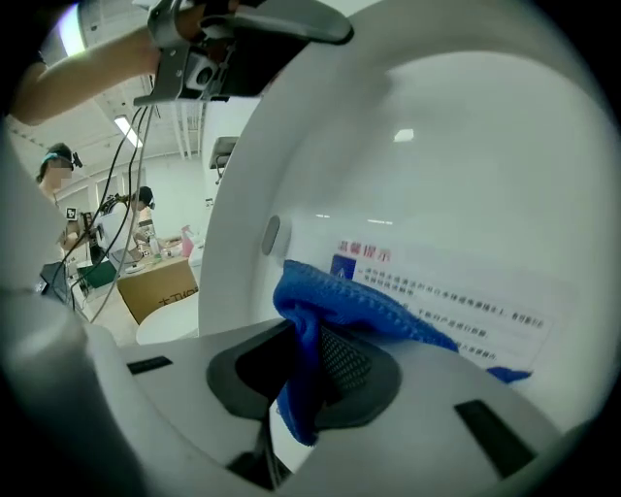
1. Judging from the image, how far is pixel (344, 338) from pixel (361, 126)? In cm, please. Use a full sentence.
Pixel (361, 126) lies at a distance from pixel (344, 338) of about 20.9 centimeters.
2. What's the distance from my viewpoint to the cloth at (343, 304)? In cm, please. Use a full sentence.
The distance between the lens and the cloth at (343, 304) is 9.1 centimeters.
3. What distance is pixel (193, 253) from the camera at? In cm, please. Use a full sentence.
Pixel (193, 253) has a depth from the camera of 57.0 centimeters.
